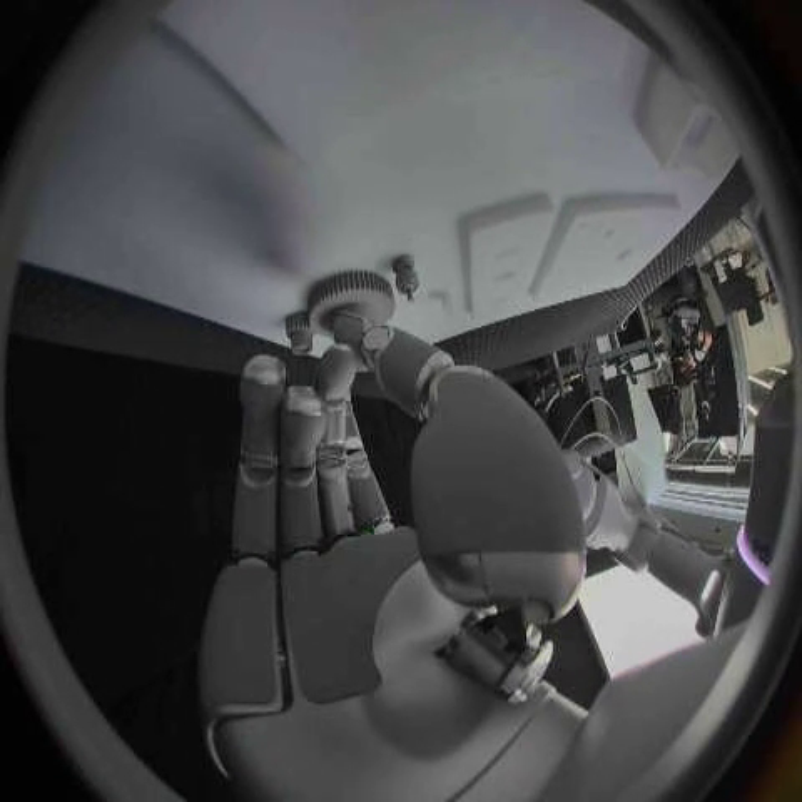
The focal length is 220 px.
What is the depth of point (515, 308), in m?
0.215
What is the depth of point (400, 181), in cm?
7.6
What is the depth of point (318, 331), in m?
0.150
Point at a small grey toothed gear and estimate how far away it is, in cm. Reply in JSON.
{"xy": [363, 293], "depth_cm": 12.6}
